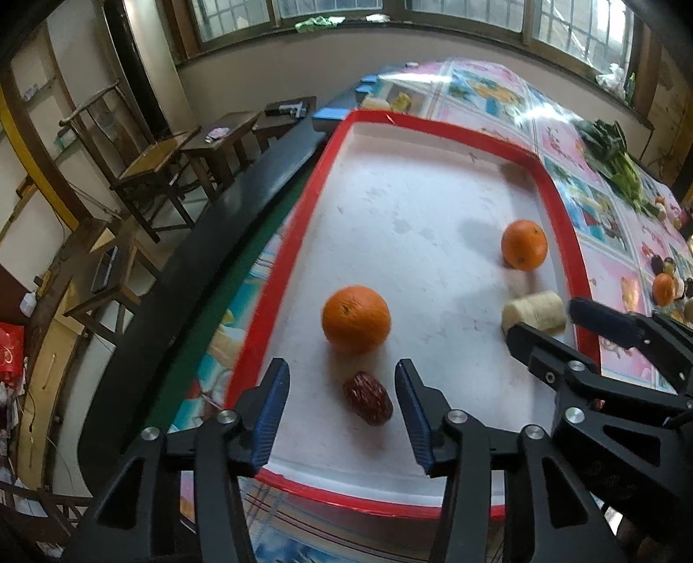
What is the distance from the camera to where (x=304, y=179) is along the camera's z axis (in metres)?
0.238

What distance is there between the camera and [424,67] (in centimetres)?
28.9

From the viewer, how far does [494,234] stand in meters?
0.177

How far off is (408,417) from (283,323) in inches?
3.41

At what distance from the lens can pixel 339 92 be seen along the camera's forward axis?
3.536ft

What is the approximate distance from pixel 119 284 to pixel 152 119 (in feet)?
3.627

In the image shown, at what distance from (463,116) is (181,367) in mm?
362

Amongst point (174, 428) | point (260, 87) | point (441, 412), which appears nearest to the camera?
point (441, 412)

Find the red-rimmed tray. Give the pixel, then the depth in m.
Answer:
(565, 226), 0.157 m

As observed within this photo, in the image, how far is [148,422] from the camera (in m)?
0.128

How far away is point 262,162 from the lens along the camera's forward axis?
0.857 feet

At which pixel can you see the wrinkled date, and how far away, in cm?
(368, 398), 11.9 cm

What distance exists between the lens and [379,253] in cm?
17.1

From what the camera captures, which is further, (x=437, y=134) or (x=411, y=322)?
(x=437, y=134)

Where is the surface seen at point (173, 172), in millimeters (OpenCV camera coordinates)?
(-796, -516, 1005)

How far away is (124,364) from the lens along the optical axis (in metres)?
0.148

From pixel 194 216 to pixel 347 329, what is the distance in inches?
59.81

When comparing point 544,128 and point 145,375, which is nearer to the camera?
point 145,375

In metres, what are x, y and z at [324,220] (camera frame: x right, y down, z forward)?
(-0.015, -0.043, 0.186)
